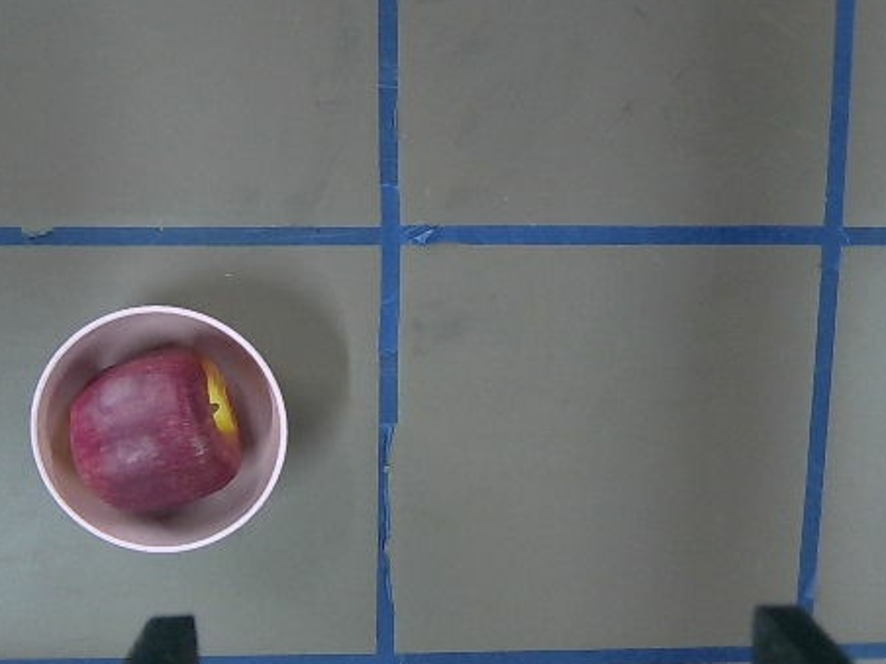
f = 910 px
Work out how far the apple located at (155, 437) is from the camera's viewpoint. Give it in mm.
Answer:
about 426 mm
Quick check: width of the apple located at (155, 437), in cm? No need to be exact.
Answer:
about 7 cm
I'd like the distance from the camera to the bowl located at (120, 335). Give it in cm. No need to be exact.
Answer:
about 46 cm
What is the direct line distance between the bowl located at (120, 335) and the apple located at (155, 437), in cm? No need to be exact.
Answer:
about 6 cm
